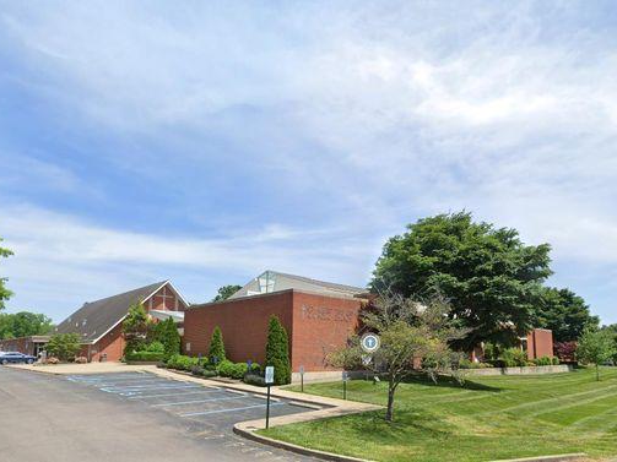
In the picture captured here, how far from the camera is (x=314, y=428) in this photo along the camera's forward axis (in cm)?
1755

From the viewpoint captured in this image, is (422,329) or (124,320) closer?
(422,329)

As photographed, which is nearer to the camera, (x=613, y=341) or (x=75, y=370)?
(x=75, y=370)

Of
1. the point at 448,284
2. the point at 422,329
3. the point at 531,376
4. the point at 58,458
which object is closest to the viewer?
the point at 58,458

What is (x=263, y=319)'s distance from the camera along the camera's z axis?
34.1 m

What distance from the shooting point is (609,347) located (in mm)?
52815

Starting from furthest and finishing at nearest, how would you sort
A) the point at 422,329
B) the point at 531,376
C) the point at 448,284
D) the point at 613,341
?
the point at 613,341, the point at 531,376, the point at 448,284, the point at 422,329

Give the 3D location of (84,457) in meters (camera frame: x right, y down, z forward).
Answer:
(-5.14, 5.20, 12.72)

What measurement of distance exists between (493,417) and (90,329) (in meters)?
45.9

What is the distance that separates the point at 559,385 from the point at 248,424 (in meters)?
30.2

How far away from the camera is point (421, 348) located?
18.9m

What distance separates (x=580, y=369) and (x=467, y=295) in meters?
38.8

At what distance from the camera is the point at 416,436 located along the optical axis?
18.1 meters

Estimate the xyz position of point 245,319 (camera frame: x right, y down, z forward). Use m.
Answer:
(-4.00, 5.65, 35.68)

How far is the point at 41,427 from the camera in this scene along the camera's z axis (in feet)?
53.7

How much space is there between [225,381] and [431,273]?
13.7 m

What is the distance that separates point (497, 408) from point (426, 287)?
9.42 metres

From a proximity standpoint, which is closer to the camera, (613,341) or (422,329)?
(422,329)

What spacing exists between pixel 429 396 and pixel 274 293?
11.2m

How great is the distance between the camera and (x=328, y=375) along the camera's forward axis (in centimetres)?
3259

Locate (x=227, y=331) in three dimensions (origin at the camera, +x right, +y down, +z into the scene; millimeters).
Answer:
(-5418, 6734, 37341)

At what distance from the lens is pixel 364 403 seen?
76.8 ft

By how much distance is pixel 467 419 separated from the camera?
865 inches
